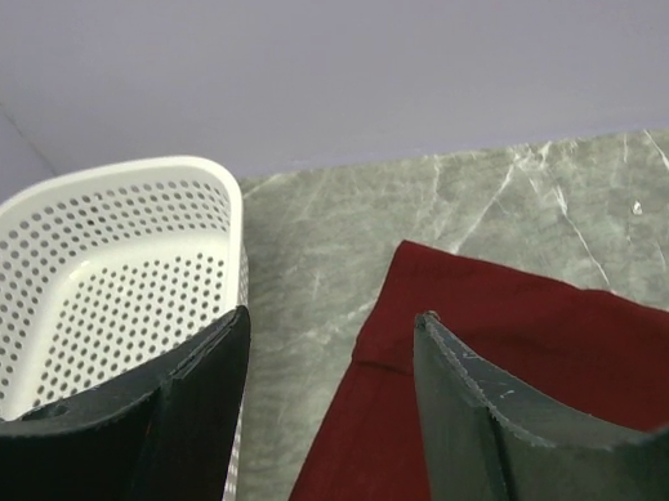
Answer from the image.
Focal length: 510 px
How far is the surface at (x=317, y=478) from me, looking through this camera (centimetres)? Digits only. 33.9
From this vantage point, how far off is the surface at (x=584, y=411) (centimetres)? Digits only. 32.6
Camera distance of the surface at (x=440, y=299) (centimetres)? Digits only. 39.2
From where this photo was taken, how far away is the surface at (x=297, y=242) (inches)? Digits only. 18.2
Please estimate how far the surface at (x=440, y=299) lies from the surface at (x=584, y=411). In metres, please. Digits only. 0.127
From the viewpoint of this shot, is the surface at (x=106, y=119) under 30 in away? Yes.
